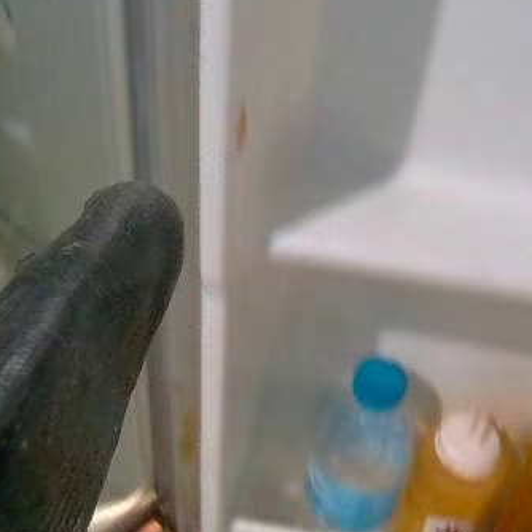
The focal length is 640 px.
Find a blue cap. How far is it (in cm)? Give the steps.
Position in the image: (381, 379)
Opposite edges: (353, 377), (404, 390)
Size in pixels = sqrt((404 - 353)**2 + (390 - 377)**2) = 53 px
Real size ~ 2.8 cm
Depth = focal length * real size / size in pixels = 640 * 2.8 / 53 = 33.8 cm
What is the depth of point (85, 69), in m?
0.331
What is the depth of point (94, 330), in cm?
7.0
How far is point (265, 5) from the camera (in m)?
0.218
